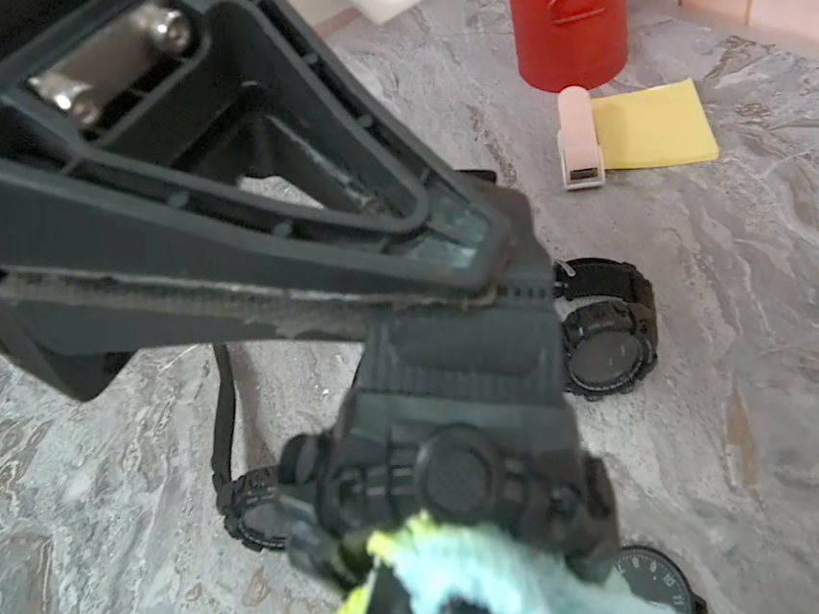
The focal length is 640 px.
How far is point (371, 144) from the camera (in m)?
0.111
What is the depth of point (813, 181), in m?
0.410
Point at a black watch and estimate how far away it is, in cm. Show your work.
Pixel: (613, 336)
Opposite edges: (599, 258), (617, 392)
Size in the image = √((617 - 599)² + (392 - 258)²) = 135 px
Physical size ≈ 7.3 cm
Depth = focal length · physical size / size in the image = 640 · 7.3 / 135 = 34.6 cm
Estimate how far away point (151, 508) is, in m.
0.364
